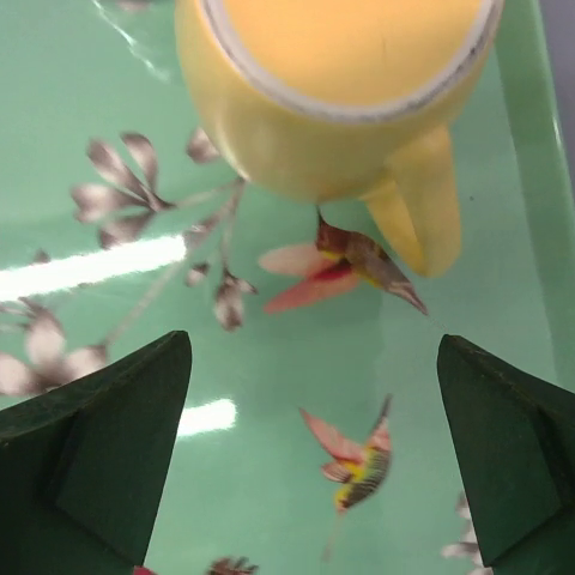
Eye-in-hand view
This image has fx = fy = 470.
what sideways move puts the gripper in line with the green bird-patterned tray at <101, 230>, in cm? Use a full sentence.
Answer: The arm's lateral step to align the jaws with the green bird-patterned tray at <101, 230> is 8.3 centimeters to the left.
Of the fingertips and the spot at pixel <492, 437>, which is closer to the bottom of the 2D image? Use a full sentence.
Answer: The spot at pixel <492, 437> is nearer the bottom of the 2D image than the fingertips.
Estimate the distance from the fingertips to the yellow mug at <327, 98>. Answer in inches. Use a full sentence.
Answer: Measured from the fingertips, the yellow mug at <327, 98> is 3.2 inches away.
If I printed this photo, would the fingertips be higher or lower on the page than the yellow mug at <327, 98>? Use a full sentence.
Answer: In the photo, the fingertips appear lower than the yellow mug at <327, 98>.
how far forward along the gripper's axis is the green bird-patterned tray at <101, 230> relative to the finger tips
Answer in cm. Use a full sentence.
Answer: In the gripper's forward direction, the gap from the tips to the green bird-patterned tray at <101, 230> measures 5.1 centimeters.
